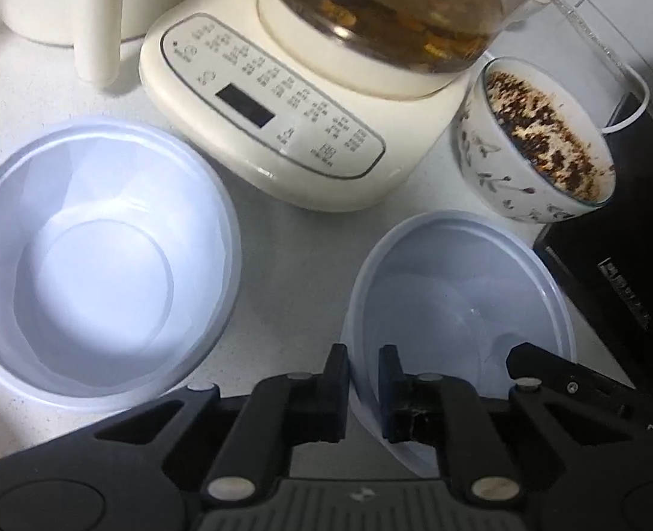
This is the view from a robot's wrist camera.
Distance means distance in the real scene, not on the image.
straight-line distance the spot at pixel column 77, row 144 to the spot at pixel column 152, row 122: 6.7 centimeters.
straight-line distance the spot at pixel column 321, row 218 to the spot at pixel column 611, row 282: 23.7 centimeters.
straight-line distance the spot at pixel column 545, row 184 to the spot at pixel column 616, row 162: 24.8 centimeters.
